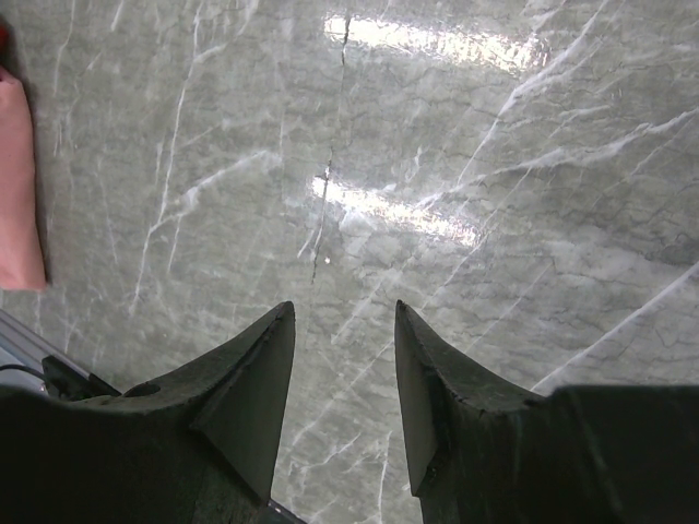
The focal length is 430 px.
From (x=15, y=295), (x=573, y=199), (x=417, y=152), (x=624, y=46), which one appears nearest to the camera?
(x=624, y=46)

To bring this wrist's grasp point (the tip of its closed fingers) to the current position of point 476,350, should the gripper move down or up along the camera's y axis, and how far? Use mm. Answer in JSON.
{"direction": "down", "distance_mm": 33}

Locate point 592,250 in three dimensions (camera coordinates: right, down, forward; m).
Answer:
(0.109, -0.004, 0.198)

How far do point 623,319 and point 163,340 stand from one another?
1.200ft

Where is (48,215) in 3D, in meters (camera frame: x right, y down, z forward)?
(-0.313, -0.045, 0.429)

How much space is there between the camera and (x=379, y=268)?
0.843 ft

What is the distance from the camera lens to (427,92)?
21.2 cm

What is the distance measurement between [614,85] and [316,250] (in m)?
0.179

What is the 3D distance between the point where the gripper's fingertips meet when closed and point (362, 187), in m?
0.114

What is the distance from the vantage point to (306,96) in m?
0.245

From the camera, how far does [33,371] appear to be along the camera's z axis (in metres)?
0.560

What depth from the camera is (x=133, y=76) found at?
0.309 metres

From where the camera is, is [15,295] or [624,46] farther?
[15,295]

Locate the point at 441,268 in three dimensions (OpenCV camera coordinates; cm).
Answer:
(4.6, 0.5, 23.7)

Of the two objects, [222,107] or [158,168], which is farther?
[158,168]

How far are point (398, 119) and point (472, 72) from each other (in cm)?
4.3

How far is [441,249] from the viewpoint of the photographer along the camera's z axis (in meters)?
0.234

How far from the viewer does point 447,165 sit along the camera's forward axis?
218 millimetres

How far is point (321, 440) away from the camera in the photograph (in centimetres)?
33.1

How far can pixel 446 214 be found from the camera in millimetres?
227

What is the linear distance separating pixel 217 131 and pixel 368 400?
0.684ft

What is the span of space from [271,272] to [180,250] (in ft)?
0.303

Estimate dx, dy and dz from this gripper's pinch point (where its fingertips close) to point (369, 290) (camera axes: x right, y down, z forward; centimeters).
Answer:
(1.2, 0.1, 11.7)

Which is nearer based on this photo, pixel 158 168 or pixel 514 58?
pixel 514 58

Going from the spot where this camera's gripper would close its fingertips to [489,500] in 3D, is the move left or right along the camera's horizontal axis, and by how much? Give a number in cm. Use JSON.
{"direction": "right", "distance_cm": 2.1}

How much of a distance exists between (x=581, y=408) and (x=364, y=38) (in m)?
0.225

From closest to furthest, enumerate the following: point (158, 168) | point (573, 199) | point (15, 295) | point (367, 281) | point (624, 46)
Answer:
point (624, 46) < point (573, 199) < point (367, 281) < point (158, 168) < point (15, 295)
